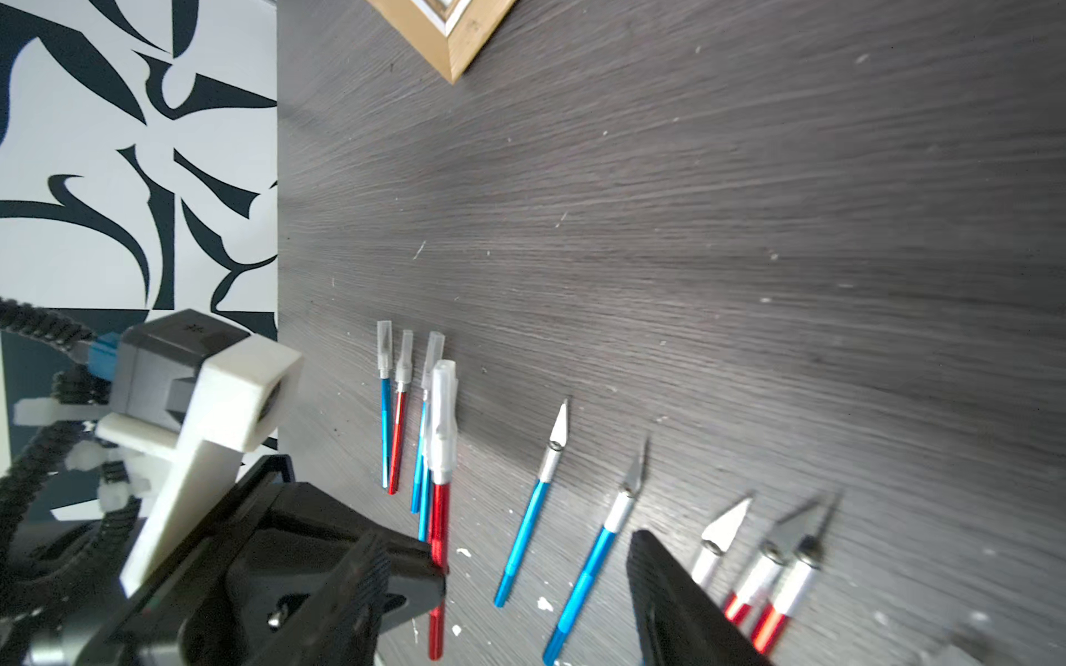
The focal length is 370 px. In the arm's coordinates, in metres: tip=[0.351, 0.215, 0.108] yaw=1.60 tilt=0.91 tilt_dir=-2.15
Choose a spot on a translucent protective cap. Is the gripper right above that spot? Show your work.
Translucent protective cap: at (408, 334)
Spot straight below the gripper: (678, 464)
Gap right in the picture: about -0.209 m
Gap up in the picture: about 0.051 m
Picture right, in the arm's axes = (cos(yaw), sin(yaw)) = (cos(1.60), sin(1.60)) = (-0.029, 1.000)
Picture up, in the arm's axes = (-sin(yaw), cos(yaw)) = (-1.000, -0.029)
Move = gap right * picture right + gap up * picture up = -0.209 * (-0.029, 1.000) + 0.051 * (-1.000, -0.029) = (-0.045, -0.210) m
Target = tip + move = (0.351, 0.215) + (-0.045, -0.210) = (0.306, 0.005) m
Length of the move = sqrt((-0.045)^2 + (-0.210)^2) = 0.215 m
Lined up (within 0.02 m)? 0.215 >= 0.02, so no
